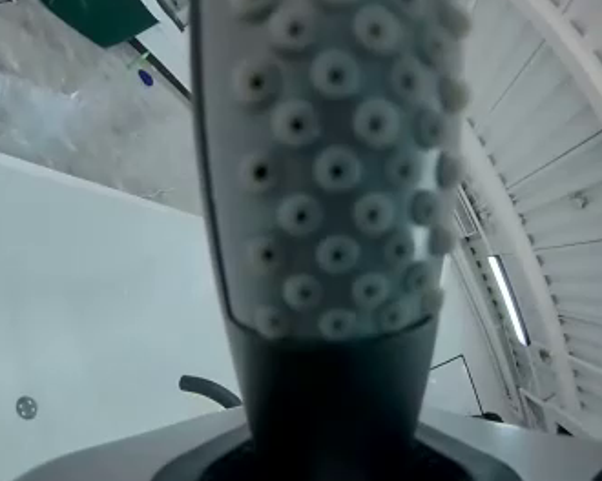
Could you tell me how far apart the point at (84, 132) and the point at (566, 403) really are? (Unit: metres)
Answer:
5.104 metres
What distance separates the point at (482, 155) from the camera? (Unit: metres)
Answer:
2.606 metres
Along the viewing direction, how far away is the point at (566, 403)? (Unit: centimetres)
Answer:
200.8 centimetres
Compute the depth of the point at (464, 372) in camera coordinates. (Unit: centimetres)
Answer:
241.4 centimetres
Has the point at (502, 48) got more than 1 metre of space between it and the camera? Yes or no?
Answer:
Yes
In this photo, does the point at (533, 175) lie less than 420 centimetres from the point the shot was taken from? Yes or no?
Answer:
Yes
